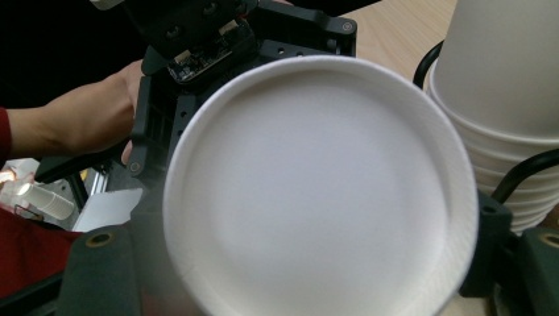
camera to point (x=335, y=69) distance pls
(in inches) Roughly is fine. 3
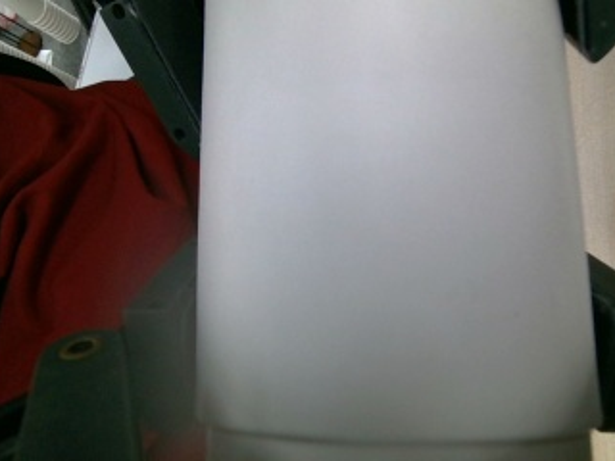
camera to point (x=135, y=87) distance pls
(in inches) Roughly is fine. 14
